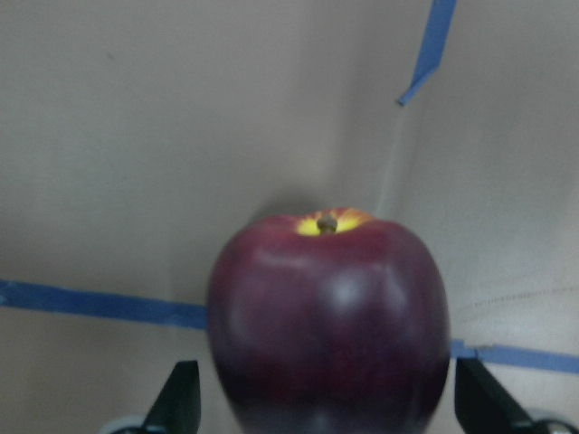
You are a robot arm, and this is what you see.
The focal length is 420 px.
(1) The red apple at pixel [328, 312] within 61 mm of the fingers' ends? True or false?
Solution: true
